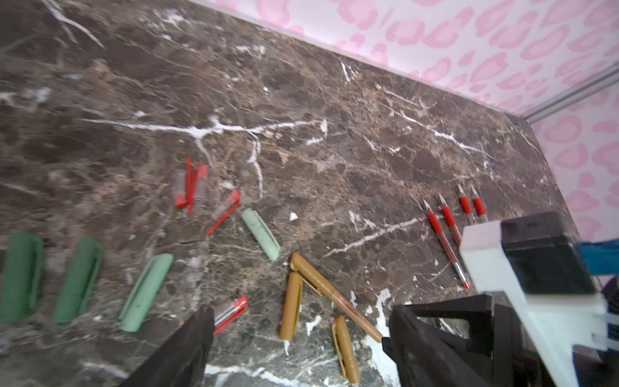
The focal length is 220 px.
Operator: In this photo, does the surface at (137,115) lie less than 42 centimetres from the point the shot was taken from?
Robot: Yes
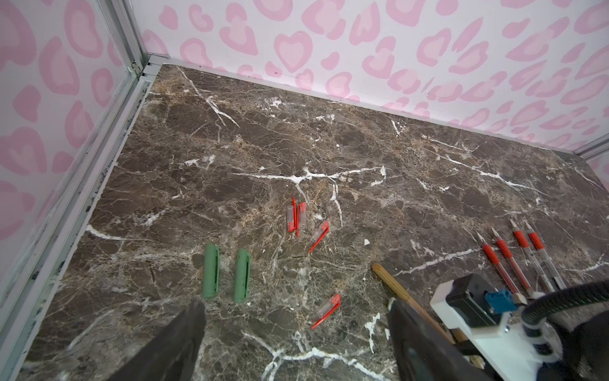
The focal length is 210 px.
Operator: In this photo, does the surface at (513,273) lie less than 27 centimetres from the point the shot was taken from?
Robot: No
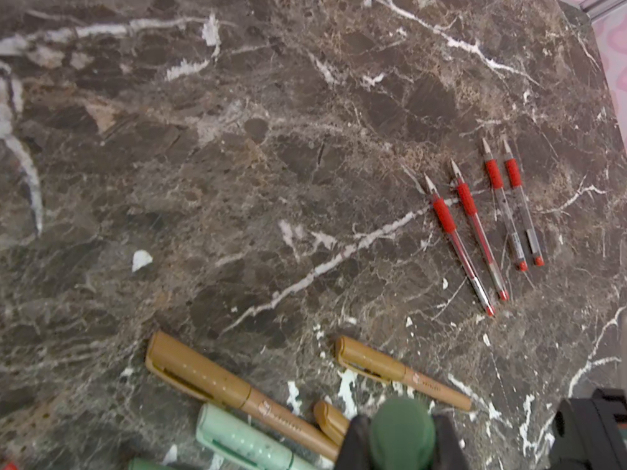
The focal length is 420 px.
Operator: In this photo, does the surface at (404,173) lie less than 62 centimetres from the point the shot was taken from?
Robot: Yes
